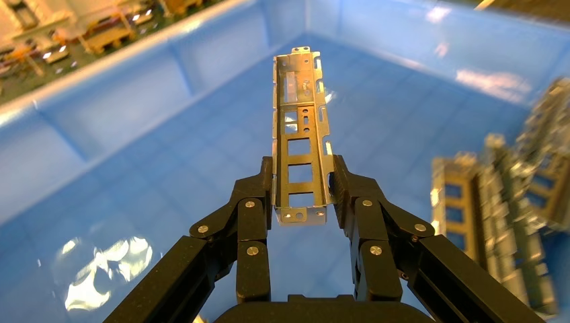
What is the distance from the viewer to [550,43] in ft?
0.82

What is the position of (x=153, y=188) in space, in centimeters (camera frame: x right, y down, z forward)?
(-11.8, 2.1, 26.1)

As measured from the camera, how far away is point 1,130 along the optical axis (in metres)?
0.22

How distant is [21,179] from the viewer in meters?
0.24

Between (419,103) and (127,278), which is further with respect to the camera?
(419,103)

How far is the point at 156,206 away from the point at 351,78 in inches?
9.91

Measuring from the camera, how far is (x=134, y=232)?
0.769 feet

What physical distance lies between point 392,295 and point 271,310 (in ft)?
0.11

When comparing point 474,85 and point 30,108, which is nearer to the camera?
point 30,108

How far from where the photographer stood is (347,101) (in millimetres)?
317

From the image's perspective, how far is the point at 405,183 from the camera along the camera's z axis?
24.4 cm

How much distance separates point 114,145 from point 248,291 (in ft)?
0.89

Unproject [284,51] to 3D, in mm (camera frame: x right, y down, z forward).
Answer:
(-1, -154, 396)

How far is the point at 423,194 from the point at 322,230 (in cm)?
8.8

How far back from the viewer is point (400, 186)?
0.24 meters

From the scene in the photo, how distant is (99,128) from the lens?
0.27 m

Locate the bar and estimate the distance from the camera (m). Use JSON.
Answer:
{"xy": [300, 122], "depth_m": 0.180}

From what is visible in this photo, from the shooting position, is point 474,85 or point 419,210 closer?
point 419,210
